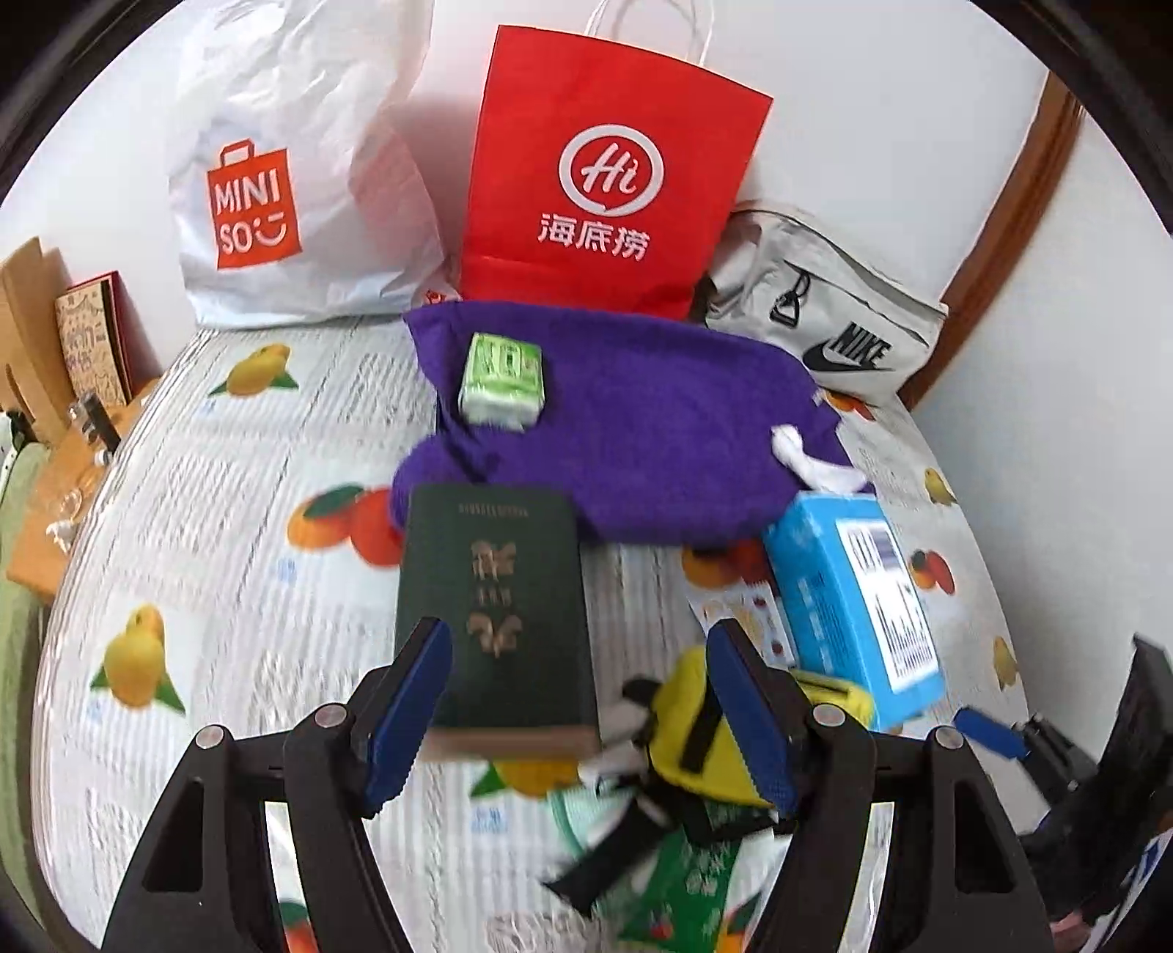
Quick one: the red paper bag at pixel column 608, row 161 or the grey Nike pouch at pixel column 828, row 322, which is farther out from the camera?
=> The grey Nike pouch.
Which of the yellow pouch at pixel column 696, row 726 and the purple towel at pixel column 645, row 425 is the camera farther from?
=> The purple towel.
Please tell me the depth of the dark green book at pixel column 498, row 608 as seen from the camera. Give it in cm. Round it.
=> 17 cm.
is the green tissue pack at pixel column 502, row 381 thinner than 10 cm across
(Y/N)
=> Y.
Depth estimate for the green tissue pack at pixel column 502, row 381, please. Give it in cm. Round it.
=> 29 cm.
